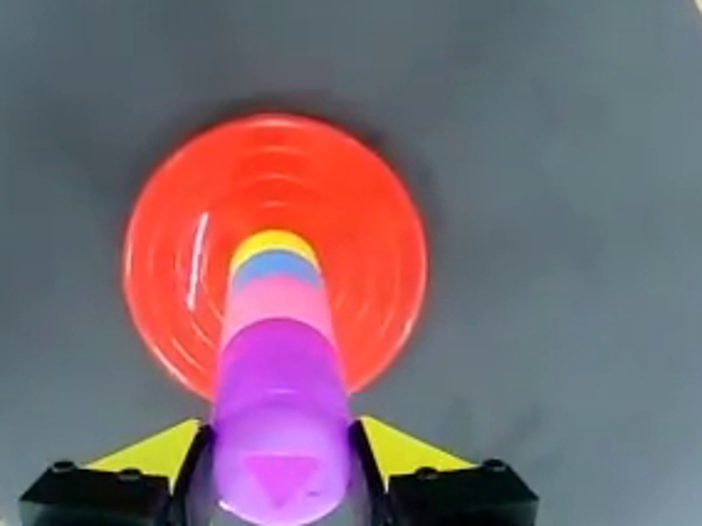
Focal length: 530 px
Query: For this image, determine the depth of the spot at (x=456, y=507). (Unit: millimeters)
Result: About 79 millimeters from the camera.
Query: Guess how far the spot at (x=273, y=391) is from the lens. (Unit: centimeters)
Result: 10.7 centimeters from the camera.
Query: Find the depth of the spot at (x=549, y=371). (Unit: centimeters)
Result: About 34.0 centimeters from the camera.
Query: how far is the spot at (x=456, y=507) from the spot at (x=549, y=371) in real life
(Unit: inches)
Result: I'd say 11.4 inches.
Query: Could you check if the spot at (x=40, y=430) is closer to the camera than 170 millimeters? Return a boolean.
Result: False
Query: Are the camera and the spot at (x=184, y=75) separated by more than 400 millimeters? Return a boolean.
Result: False
